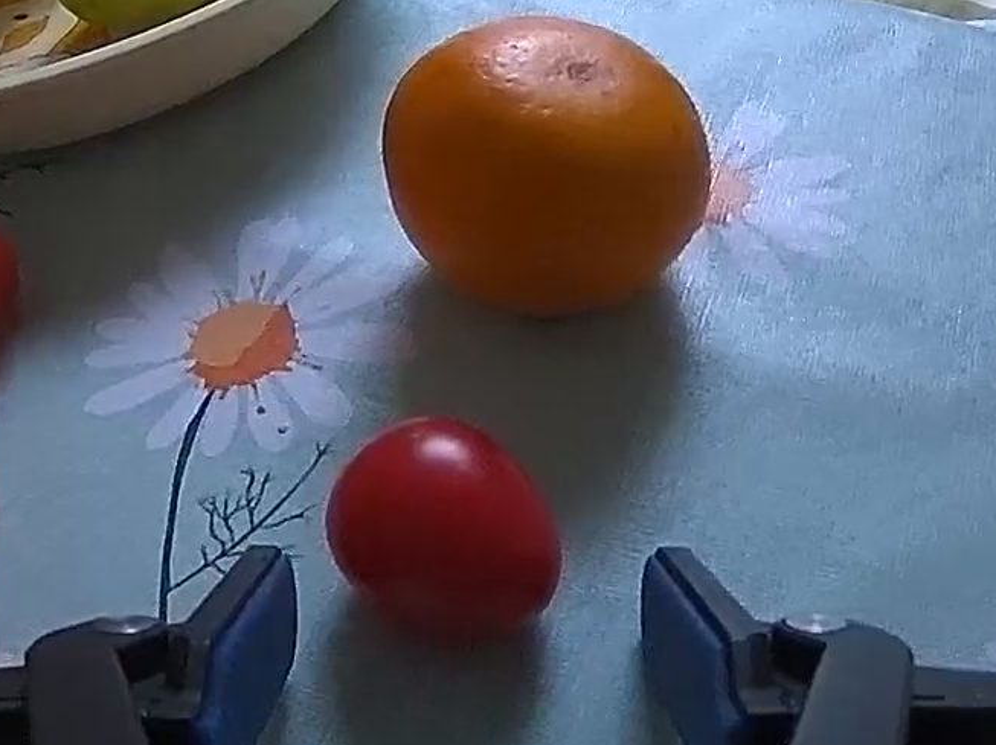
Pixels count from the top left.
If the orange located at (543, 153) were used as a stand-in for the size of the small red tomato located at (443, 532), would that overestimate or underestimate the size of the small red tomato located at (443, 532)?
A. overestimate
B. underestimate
A
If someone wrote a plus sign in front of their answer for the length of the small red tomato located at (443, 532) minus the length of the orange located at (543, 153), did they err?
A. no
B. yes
B
